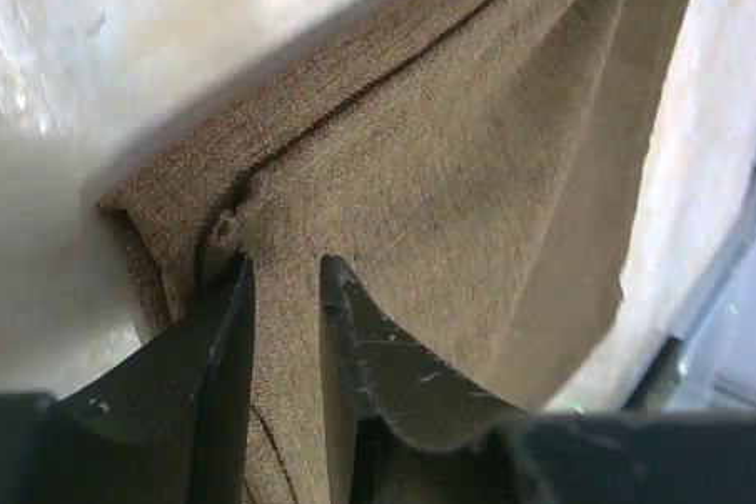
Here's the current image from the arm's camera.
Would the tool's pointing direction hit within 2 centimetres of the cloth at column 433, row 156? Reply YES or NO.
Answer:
NO.
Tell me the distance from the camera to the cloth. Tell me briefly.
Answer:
18.9 centimetres or so.
